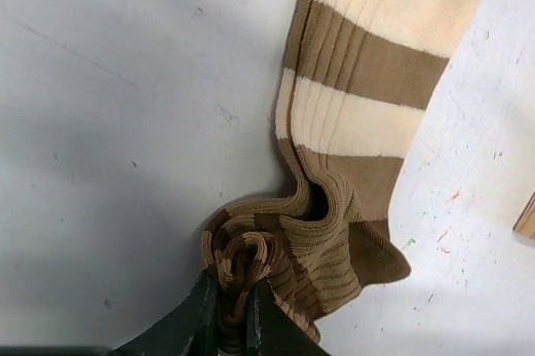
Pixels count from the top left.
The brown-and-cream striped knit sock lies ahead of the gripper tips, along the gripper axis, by 6.6cm.
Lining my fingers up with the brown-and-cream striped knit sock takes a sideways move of 4.8cm to the right.
